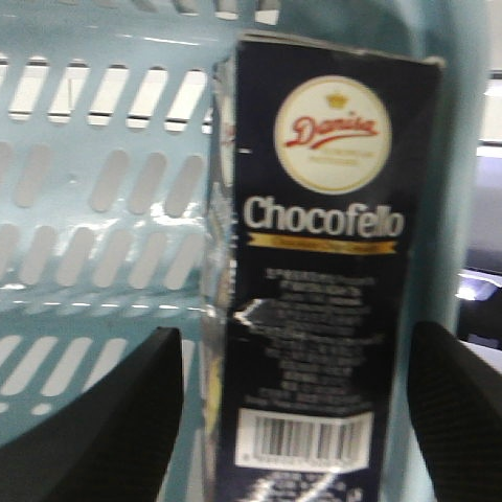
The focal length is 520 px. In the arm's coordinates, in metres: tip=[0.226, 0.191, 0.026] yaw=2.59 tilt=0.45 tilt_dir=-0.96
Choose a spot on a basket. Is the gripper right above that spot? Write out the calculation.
Basket: pixel (85, 114)
Spot straight below the gripper: (295, 363)
Error right in the picture: about -0.137 m
Error up in the picture: about 0.058 m
Picture right, in the arm's axes = (cos(yaw), sin(yaw)) = (cos(2.59), sin(2.59)) = (-0.852, 0.524)
Picture up, in the arm's axes = (-sin(yaw), cos(yaw)) = (-0.524, -0.852)
Move = error right * picture right + error up * picture up = -0.137 * (-0.852, 0.524) + 0.058 * (-0.524, -0.852) = (0.086, -0.121) m
Target = tip + move = (0.226, 0.191) + (0.086, -0.121) = (0.312, 0.070) m
Distance to move = sqrt(0.086^2 + (-0.121)^2) = 0.148 m
Lined up (within 0.02 m)? 0.148 >= 0.02, so no
